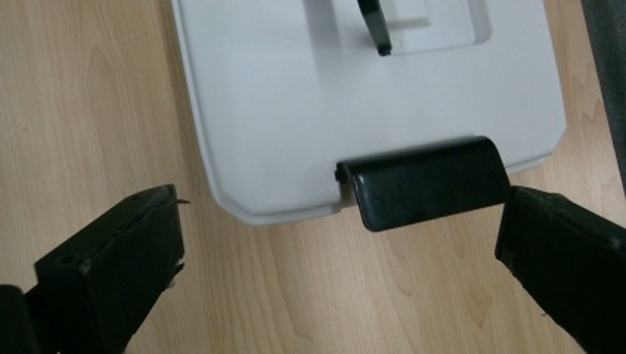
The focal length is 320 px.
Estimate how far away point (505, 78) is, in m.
0.152
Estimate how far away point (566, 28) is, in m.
0.328
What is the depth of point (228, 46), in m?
0.136
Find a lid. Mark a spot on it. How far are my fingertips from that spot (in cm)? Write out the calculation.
Where the fingertips would meet: pixel (337, 195), depth ~ 11.2 cm
Lid: pixel (310, 111), depth ~ 13.8 cm
Ahead = object depth - fingertip depth = 13.8 - 11.2 = 2.6 cm
Right of the fingertips ~ -0.9 cm
Down from the fingertips ~ -3.5 cm
Total distance = sqrt(ahead**2 + right**2 + down**2) = sqrt(2.6**2 + (-0.9)**2 + (-3.5)**2) = 4.5 cm
